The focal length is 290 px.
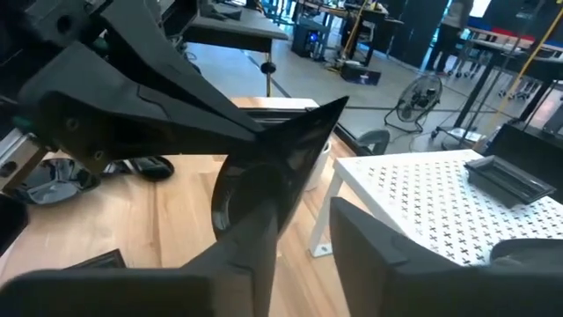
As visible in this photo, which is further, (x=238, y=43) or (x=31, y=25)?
(x=238, y=43)

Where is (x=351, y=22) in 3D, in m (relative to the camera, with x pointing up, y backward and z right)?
(2.041, -4.199, 1.069)

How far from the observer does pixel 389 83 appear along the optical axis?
174.96 inches

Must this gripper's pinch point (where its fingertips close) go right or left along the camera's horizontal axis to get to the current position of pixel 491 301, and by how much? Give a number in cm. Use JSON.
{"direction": "right", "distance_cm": 1.7}

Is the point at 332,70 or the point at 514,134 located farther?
the point at 332,70

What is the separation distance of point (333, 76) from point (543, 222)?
419.7cm

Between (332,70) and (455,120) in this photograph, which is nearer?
(455,120)

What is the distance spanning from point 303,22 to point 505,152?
3.361m

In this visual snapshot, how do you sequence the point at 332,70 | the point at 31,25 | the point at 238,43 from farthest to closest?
the point at 332,70 > the point at 238,43 > the point at 31,25

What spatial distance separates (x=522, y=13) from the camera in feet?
6.815

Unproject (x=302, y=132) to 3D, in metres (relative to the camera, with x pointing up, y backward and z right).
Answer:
(0.011, -0.112, 0.009)

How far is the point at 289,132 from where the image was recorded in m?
0.116

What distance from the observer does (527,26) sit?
2.028 metres

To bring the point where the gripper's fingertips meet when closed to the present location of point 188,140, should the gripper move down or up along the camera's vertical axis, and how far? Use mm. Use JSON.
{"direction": "up", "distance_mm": 27}

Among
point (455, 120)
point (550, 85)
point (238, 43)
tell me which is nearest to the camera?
point (238, 43)

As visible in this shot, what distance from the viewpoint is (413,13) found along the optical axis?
4472 millimetres

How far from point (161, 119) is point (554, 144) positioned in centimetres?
248.9

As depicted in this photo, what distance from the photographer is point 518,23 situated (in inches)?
82.57

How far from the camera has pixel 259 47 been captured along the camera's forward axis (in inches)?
33.04

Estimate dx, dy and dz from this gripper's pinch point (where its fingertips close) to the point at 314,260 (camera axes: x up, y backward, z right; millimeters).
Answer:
(-104, -241, 33)

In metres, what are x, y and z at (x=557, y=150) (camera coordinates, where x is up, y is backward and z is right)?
(0.067, -1.804, 1.775)

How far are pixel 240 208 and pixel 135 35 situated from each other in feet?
0.277

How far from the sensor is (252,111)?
25.27 inches

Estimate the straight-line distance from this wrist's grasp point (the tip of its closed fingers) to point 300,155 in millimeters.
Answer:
21

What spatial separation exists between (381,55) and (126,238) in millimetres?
5575

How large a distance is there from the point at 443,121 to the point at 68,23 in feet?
12.237

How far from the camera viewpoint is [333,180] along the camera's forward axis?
296mm
